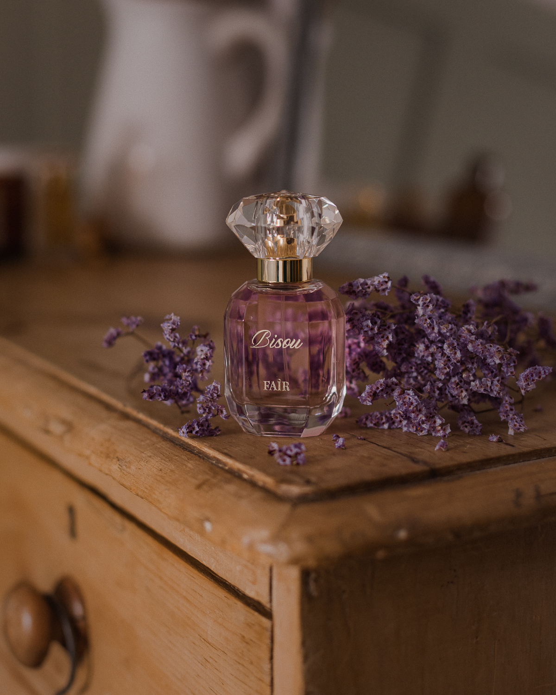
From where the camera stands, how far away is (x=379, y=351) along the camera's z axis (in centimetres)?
37

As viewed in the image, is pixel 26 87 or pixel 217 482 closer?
pixel 217 482

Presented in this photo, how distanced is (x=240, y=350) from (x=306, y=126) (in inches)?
33.0

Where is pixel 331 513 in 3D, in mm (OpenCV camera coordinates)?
(21, 66, 281)

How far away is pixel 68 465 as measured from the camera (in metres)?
0.46

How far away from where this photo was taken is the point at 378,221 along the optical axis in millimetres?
1132

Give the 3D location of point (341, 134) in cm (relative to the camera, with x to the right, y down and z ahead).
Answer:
(10, -33, 109)

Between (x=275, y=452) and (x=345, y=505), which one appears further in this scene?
(x=275, y=452)

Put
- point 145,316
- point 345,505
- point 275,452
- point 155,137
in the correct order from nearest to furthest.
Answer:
point 345,505, point 275,452, point 145,316, point 155,137

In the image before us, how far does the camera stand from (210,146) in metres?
1.00

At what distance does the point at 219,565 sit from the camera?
351 mm

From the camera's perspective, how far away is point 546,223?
0.83 m

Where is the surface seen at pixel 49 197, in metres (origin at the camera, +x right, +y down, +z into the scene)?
(-0.33, -0.22, 1.01)

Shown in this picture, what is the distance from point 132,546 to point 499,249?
66 cm

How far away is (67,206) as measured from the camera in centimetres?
104

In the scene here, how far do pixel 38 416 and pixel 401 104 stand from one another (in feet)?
2.41

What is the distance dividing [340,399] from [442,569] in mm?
98

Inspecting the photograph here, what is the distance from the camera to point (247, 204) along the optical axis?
361 millimetres

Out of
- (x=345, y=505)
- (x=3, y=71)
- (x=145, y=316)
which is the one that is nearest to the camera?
(x=345, y=505)

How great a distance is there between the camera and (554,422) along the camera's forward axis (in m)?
0.40

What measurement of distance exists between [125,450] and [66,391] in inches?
4.4

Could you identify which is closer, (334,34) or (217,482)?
(217,482)

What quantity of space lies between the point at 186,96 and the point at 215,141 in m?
0.07
